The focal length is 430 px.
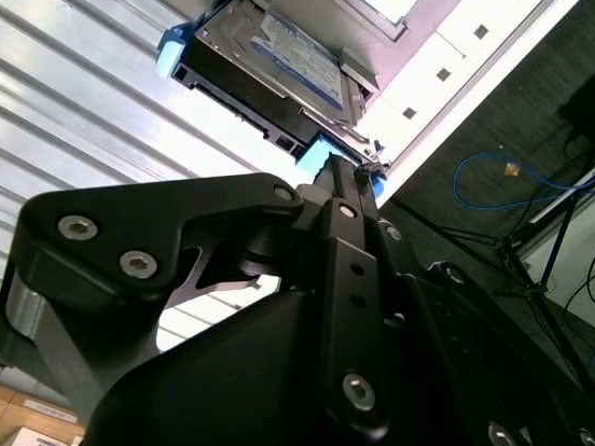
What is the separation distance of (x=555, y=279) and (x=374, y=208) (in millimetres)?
1439

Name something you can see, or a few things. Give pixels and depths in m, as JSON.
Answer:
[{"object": "disk", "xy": [276, 66], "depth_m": 0.203}]

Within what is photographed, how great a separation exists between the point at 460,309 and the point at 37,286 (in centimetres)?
8.5

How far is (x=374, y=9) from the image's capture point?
0.933 feet

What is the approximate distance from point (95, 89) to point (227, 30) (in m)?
0.20

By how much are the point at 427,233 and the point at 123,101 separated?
1.17 metres

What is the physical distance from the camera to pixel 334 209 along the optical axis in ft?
0.38

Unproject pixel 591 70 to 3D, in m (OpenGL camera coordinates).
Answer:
(0.762, 0.396, -1.055)

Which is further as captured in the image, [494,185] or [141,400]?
[494,185]

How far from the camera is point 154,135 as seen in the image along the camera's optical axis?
365 millimetres

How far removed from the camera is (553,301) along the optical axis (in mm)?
1374

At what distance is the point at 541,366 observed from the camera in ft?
0.30

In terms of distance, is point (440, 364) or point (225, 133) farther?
point (225, 133)

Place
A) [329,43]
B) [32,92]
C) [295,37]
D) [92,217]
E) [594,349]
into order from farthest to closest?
[594,349] > [32,92] > [329,43] > [295,37] > [92,217]

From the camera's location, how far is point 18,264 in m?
0.07

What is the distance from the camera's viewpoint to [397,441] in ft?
0.21

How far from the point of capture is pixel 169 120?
14.05 inches

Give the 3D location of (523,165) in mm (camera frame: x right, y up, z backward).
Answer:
(664, 170, -1220)
